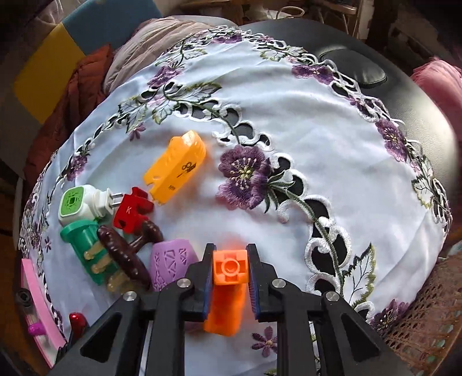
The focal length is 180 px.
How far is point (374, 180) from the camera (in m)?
0.126
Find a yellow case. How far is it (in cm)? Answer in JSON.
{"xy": [176, 168], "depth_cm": 14.5}
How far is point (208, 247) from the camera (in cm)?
11.2
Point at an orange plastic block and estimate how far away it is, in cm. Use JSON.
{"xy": [228, 292], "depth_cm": 10.2}
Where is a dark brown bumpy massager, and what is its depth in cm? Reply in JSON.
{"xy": [124, 257], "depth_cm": 10.3}
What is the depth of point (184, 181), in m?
0.159
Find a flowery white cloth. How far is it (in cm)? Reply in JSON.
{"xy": [318, 150], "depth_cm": 14.6}
